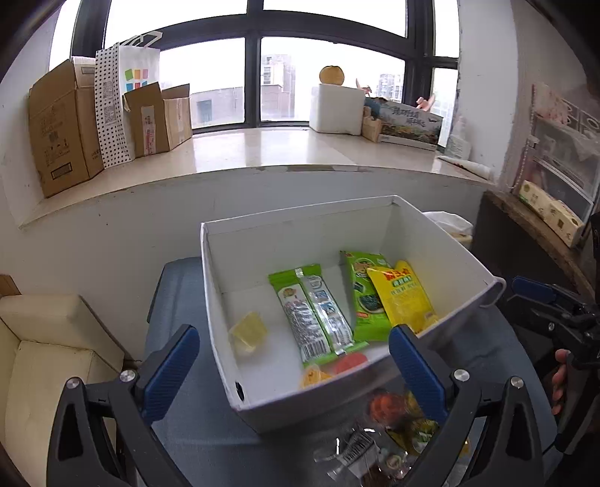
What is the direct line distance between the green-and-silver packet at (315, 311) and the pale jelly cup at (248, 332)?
About 8.6 centimetres.
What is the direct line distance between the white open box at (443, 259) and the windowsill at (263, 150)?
About 42.1 centimetres.
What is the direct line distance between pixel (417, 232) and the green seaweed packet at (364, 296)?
About 12.5 centimetres.
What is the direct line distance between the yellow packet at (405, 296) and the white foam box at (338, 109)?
About 65.4 centimetres.
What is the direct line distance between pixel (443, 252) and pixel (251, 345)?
About 27.2 centimetres.
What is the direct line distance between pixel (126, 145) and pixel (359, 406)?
About 77.6 centimetres.
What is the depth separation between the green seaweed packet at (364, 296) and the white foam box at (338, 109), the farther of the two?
About 34.9 centimetres.
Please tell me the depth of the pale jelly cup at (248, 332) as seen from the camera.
About 25.3 centimetres.
